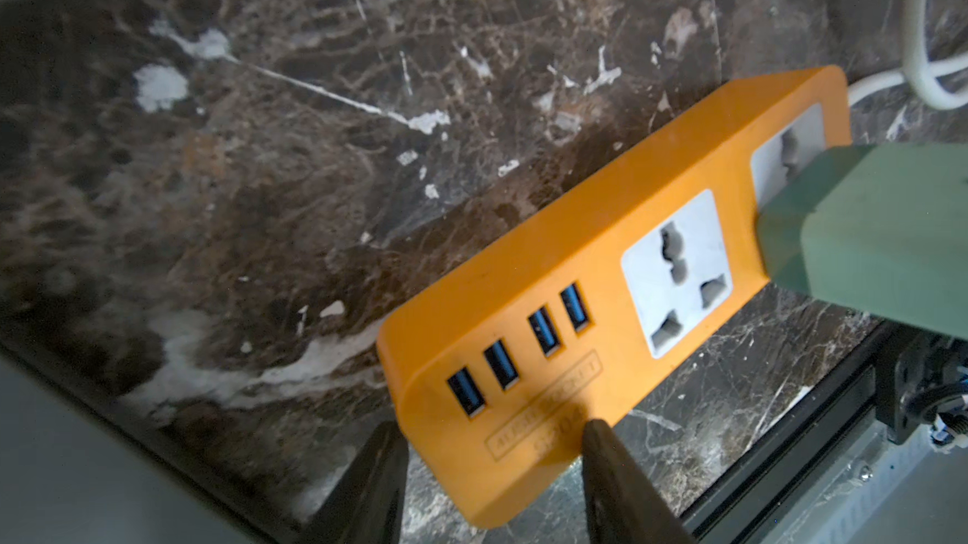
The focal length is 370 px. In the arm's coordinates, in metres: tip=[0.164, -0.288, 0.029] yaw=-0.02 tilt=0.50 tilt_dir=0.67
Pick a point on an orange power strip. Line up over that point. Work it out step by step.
Orange power strip: at (535, 344)
Going straight down, the gripper lands at: (489, 441)
Gap right in the image ≈ 0.007 m
Gap up in the image ≈ 0.027 m
Image right, in the arm's axes = (cos(yaw), sin(yaw)) = (cos(-0.02), sin(-0.02)) = (1.000, -0.020)
Image up, in the arm's axes = (-sin(yaw), cos(yaw)) = (0.020, 1.000)
Move = gap right · image right + gap up · image up = 0.007 · (1.000, -0.020) + 0.027 · (0.020, 1.000) = (0.008, 0.027) m
Goal = tip + move = (0.164, -0.288) + (0.008, 0.027) = (0.172, -0.261) m
Length of the move = √(0.008² + 0.027²) = 0.028 m
Already lined up (within 0.02 m)? 0.028 ≥ 0.02, so no
